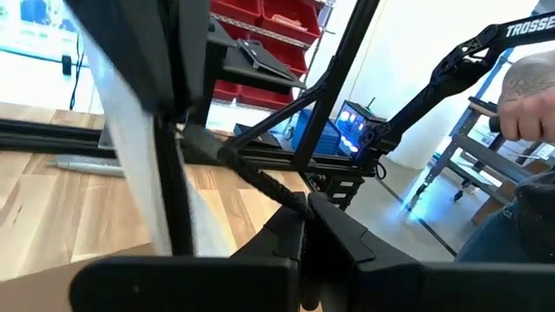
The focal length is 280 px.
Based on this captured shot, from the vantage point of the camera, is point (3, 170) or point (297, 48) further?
point (297, 48)

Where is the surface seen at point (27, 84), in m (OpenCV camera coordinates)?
(-1.868, -0.549, 2.052)

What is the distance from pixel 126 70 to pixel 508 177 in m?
2.936

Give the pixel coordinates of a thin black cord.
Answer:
(251,173)

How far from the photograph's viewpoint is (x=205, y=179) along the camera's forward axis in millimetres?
567

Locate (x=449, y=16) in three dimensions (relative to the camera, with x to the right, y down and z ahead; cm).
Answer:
(164.4, -137.7, 269.3)

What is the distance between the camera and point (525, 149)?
8.259 feet

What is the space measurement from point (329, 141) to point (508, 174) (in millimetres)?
1518

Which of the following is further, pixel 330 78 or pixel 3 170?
pixel 330 78

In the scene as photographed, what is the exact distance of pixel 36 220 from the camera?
36.6cm

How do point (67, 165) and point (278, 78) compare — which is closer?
point (67, 165)

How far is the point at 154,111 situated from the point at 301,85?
3.427 ft

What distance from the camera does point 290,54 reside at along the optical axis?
233.2 cm

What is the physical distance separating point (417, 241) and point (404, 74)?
172.9 centimetres

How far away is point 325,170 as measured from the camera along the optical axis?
2.478 ft

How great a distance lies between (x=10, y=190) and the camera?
0.392 meters

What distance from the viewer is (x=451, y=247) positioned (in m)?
2.178

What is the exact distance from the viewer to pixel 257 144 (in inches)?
28.30
